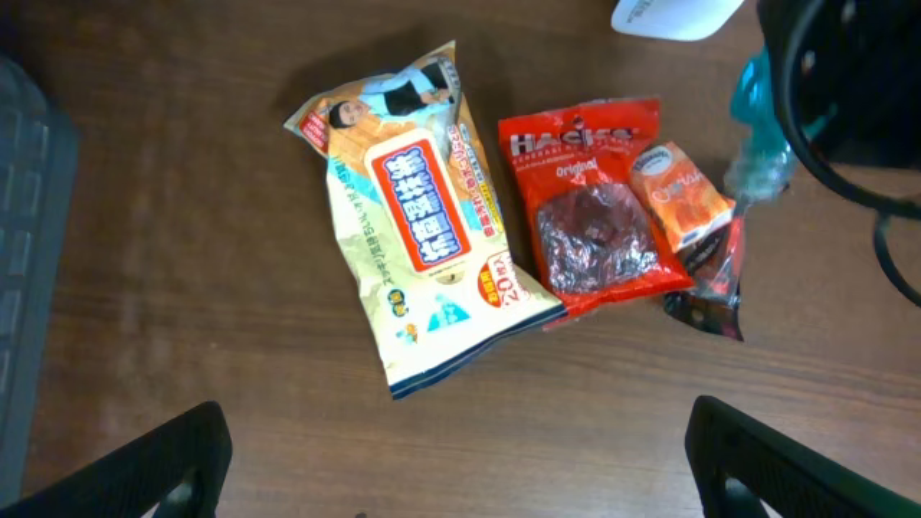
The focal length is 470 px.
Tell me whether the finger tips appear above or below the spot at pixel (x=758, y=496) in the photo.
above
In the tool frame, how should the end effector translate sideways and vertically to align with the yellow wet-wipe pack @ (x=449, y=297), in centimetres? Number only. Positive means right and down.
-0.8, 9.6
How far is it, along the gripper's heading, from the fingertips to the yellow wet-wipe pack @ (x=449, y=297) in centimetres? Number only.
21.3
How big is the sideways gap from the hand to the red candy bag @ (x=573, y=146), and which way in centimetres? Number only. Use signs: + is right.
8.0
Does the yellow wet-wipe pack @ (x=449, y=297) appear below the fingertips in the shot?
no
